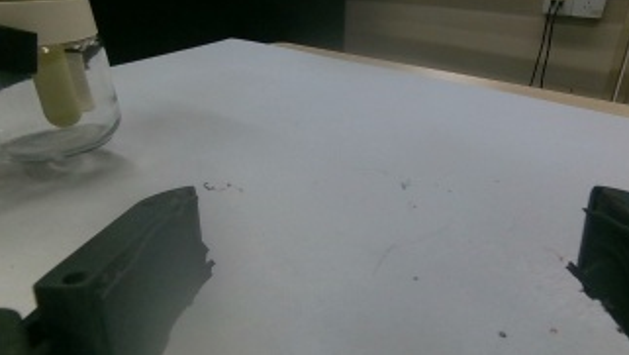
What's nearer the camera in this picture, the point at x=612, y=65 or the point at x=418, y=214? Use a full sentence.
Of the two, the point at x=612, y=65 and the point at x=418, y=214, the one nearest the camera is the point at x=418, y=214.
Distance to the point at x=455, y=104 exceeds distance to the point at x=336, y=183 by how much? (Unit: centimeters) Use a full sentence.
The point at x=455, y=104 is farther from the camera than the point at x=336, y=183 by 11.3 centimeters.
depth of the point at x=285, y=228
(Unit: centimeters) Use a full sentence.
The z-distance from the camera to the point at x=285, y=228 is 24.9 centimeters.
how far the point at x=336, y=183 from the point at x=418, y=214
(Unit: centimeters) Use a full sentence.
A string stretched from the point at x=336, y=183 to the point at x=418, y=214 would measure 6.3 centimeters.
dist the point at x=455, y=104 to the point at x=626, y=48? (Unit: centimeters) Use a full sentence.
As the crow flies, the point at x=455, y=104 to the point at x=626, y=48 is 118.3 centimeters.
Tell me: the point at x=626, y=48 or the point at x=30, y=155, which is nearer the camera? Use a full sentence.
Out of the point at x=626, y=48 and the point at x=30, y=155, closest to the camera is the point at x=30, y=155.
